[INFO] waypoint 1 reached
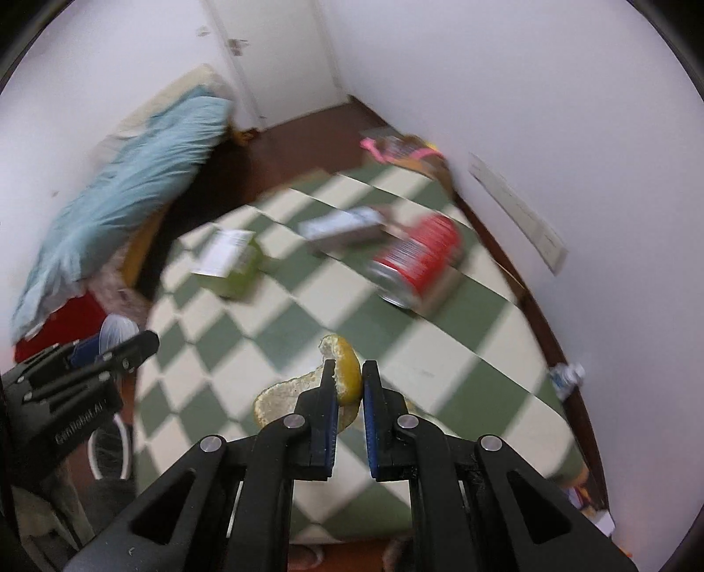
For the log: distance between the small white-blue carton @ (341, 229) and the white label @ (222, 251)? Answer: 0.176 metres.
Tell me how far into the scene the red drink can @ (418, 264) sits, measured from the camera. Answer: 0.275 metres.
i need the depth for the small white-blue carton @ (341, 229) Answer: 0.362 metres.
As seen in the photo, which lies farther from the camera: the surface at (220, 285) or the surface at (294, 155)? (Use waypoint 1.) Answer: The surface at (294, 155).
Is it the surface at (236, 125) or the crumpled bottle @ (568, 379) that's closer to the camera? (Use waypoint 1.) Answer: The crumpled bottle @ (568, 379).
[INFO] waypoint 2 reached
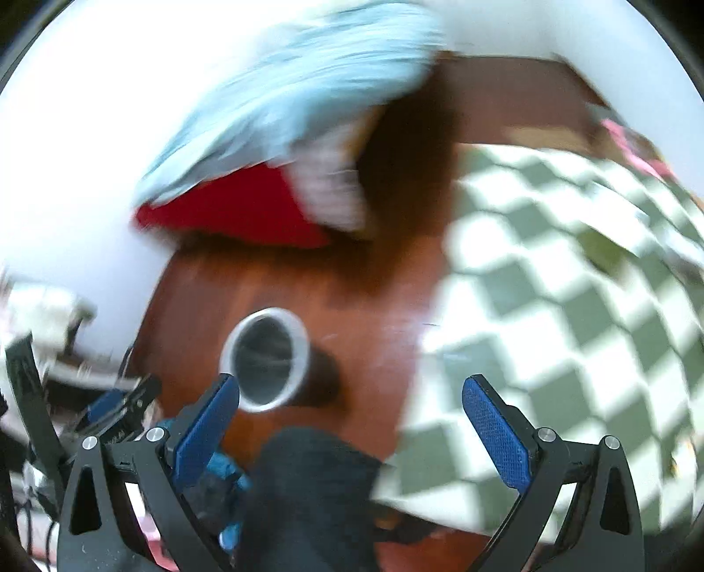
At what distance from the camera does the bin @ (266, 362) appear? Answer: 0.771 metres.
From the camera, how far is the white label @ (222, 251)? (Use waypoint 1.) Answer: 0.361 metres.
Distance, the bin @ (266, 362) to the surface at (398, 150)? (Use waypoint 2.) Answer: 1.094 metres.
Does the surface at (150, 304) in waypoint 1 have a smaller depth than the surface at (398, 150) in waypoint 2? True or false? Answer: True.
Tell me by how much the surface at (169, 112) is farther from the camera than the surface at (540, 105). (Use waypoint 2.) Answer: 0.351 metres.
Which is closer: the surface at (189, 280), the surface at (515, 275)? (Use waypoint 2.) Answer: The surface at (515, 275).
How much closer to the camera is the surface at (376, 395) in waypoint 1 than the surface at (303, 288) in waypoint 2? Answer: 0.938 metres.
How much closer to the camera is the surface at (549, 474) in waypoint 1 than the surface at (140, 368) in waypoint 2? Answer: 1.192 metres.
